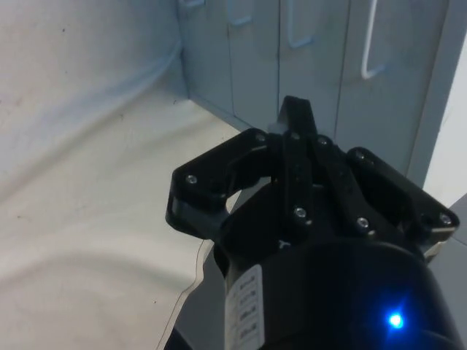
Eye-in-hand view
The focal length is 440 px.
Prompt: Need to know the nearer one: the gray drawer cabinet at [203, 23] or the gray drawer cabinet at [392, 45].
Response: gray drawer cabinet at [392, 45]

